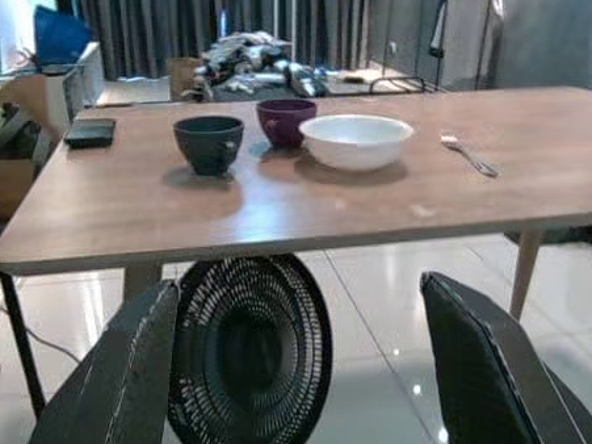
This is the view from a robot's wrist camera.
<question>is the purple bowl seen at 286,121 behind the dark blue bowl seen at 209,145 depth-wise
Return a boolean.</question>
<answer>true</answer>
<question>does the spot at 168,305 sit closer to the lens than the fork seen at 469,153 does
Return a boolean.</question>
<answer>true</answer>
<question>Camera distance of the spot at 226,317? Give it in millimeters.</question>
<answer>about 791 millimeters</answer>
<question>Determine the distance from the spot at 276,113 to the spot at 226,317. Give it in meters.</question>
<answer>about 0.318 meters</answer>
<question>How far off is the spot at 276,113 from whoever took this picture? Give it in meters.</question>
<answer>about 0.823 meters</answer>
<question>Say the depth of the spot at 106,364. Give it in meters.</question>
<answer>about 0.075 meters</answer>
